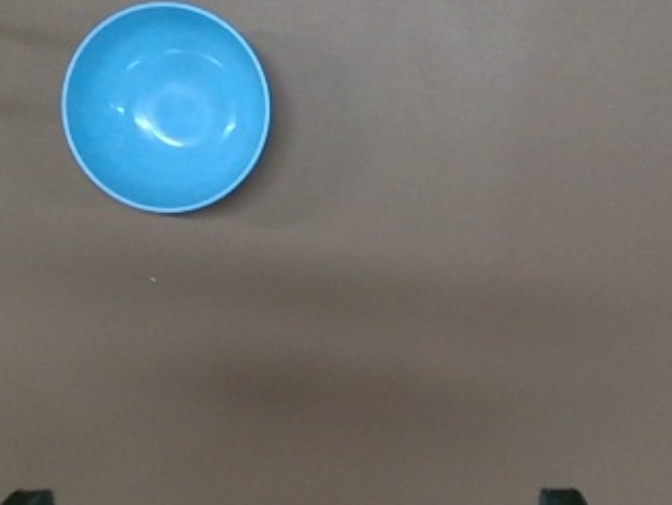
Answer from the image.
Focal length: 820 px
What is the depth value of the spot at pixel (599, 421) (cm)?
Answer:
Its depth is about 59.3 centimeters.
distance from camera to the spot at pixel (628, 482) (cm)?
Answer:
I'd say 59.9 centimeters.
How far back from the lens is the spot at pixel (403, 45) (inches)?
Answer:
The spot at pixel (403, 45) sits about 22.0 inches away.
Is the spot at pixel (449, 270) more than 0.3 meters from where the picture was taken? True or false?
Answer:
True
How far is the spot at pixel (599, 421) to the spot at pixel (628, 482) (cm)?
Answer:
Just about 5.1 centimeters.
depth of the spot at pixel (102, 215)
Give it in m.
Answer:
0.586 meters, roughly.
